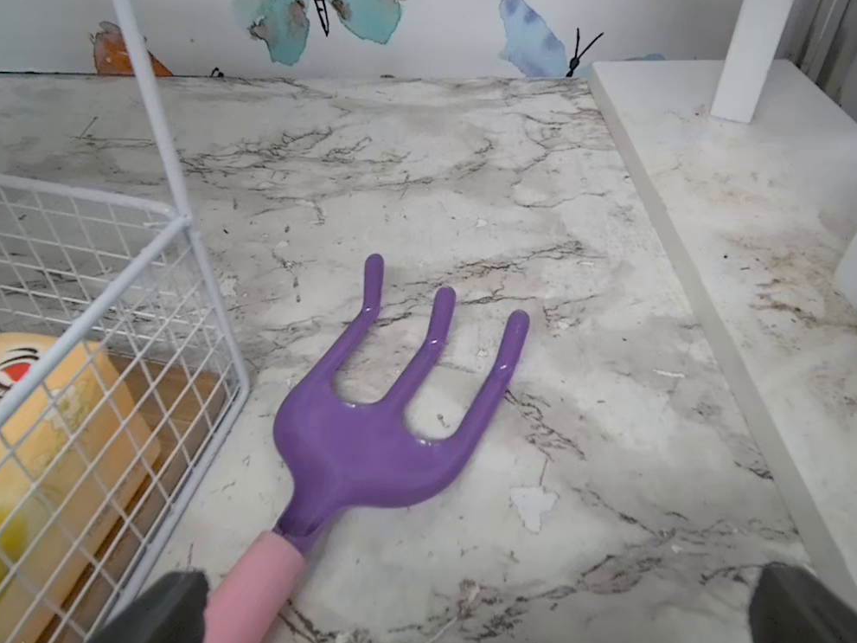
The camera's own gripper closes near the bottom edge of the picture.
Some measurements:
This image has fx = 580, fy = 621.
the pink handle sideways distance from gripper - 6.1 cm to the left.
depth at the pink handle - 15.7 cm.
